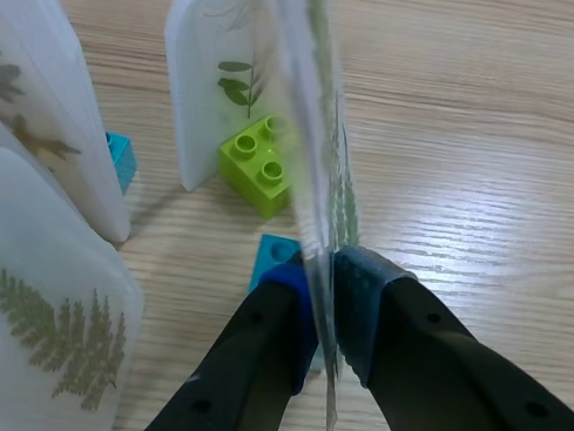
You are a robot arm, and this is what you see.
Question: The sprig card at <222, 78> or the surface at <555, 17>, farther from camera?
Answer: The surface at <555, 17>

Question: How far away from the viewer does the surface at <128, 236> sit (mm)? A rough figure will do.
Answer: 189 millimetres

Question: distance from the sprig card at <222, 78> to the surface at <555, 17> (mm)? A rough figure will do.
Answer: 239 millimetres

